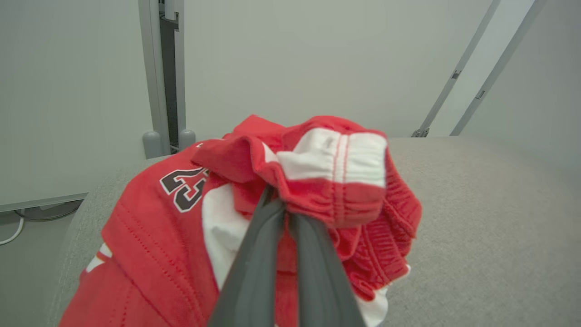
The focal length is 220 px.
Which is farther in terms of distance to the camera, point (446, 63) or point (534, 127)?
point (446, 63)

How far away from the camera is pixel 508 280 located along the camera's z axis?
0.22 meters

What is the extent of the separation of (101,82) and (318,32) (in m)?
0.50

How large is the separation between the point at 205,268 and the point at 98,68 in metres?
0.51

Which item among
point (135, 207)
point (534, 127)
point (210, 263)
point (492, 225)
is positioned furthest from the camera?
point (534, 127)

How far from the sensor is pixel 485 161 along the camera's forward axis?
1.520ft

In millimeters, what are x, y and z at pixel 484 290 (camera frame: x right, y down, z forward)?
(190, 124, 203)

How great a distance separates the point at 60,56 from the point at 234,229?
522mm

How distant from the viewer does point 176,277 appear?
0.339 ft

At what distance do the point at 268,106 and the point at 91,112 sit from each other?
40.5 centimetres

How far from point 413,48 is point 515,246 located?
69.0 centimetres

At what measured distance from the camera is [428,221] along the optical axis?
26.5cm

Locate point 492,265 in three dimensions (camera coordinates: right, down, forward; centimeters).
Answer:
(22.3, 11.3, 23.0)

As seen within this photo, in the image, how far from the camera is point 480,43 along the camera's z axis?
29.26 inches

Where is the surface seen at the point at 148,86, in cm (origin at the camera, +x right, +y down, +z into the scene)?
(-30.3, -16.4, 47.5)

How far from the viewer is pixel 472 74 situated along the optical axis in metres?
0.78

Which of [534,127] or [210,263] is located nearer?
[210,263]

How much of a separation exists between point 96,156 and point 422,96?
114.1 cm

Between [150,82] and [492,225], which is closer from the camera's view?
[492,225]

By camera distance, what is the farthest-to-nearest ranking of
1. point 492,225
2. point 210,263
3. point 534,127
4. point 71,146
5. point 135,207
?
point 534,127 → point 71,146 → point 492,225 → point 135,207 → point 210,263

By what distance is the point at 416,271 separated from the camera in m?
0.21

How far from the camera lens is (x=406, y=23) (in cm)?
65.1

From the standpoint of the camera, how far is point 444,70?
886 millimetres
